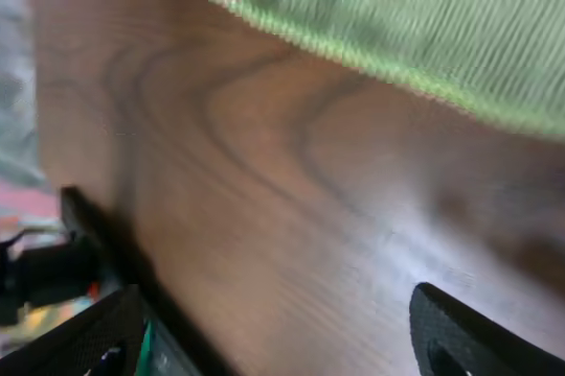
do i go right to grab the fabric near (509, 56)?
Yes.
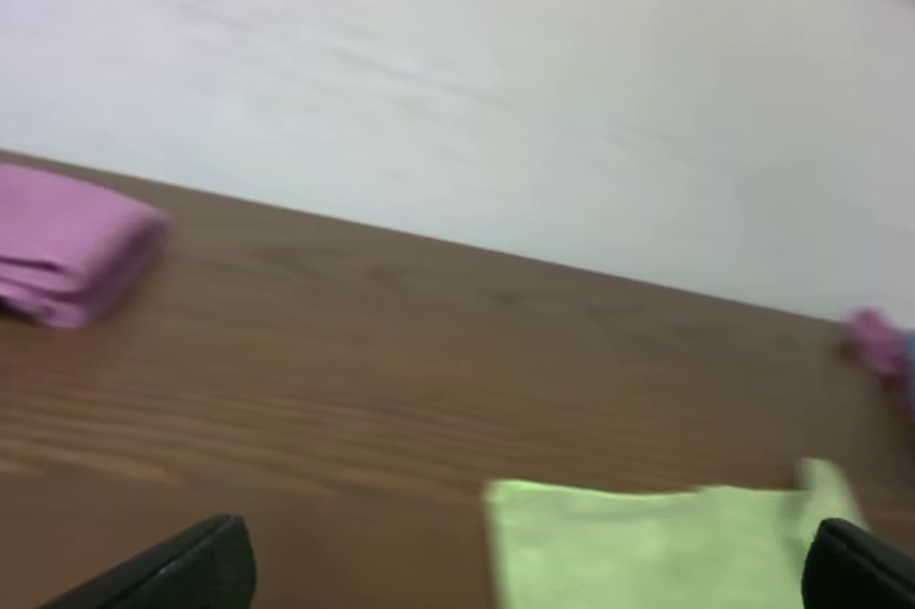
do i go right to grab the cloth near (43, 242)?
No.
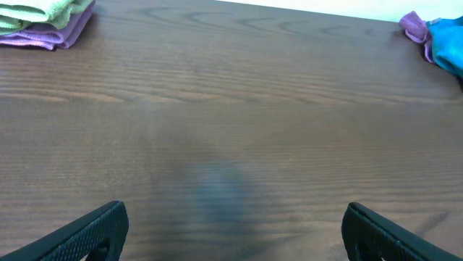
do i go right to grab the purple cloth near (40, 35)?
No.
